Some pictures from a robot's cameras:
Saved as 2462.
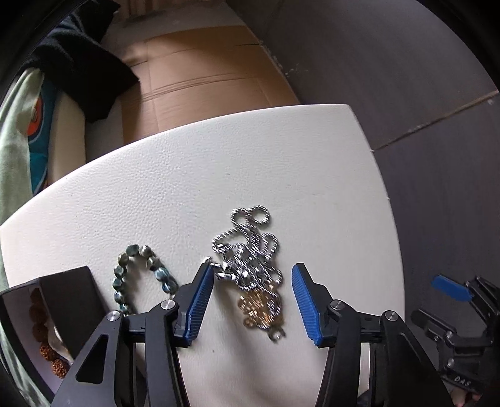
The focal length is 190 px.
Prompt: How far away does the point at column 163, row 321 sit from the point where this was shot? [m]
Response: 0.061 metres from the camera.

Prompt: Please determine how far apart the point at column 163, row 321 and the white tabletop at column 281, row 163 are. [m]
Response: Best guess: 0.133 metres.

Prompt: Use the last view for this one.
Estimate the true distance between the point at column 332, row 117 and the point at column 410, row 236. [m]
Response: Approximately 0.512 metres.

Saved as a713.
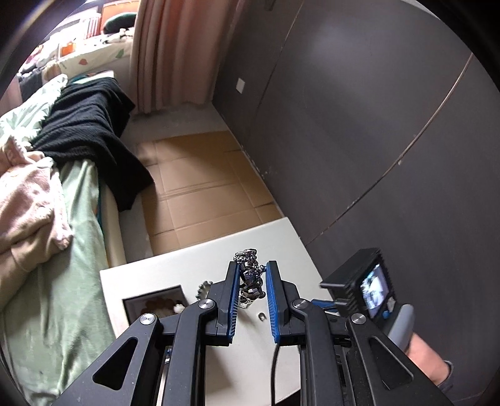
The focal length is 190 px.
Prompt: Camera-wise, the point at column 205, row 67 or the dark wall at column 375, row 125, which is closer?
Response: Pretty sure it's the dark wall at column 375, row 125.

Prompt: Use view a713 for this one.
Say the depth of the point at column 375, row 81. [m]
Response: Estimated at 0.412 metres.

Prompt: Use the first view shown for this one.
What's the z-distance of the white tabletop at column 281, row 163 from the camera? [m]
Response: Roughly 0.147 metres from the viewpoint.

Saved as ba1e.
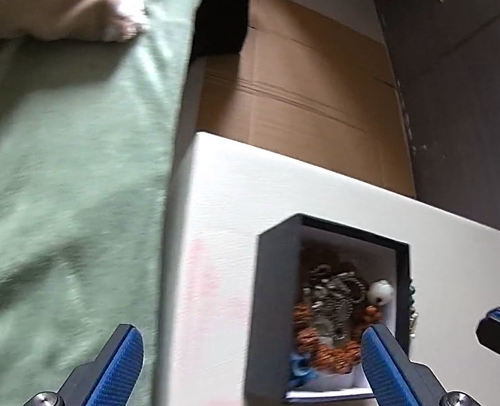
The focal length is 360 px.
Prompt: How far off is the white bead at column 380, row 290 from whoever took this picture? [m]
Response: Estimated at 0.247 metres.

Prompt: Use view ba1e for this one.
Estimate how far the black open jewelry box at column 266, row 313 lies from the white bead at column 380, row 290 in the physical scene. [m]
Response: Estimated: 0.089 metres.

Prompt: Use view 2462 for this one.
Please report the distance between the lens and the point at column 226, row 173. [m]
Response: Looks like 0.136 metres.

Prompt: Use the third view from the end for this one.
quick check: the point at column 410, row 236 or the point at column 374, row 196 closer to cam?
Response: The point at column 374, row 196 is in front.

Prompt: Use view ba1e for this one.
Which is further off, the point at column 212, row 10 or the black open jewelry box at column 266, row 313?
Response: The point at column 212, row 10 lies farther out.

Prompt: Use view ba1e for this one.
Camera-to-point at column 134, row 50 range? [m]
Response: Looks like 0.285 metres.

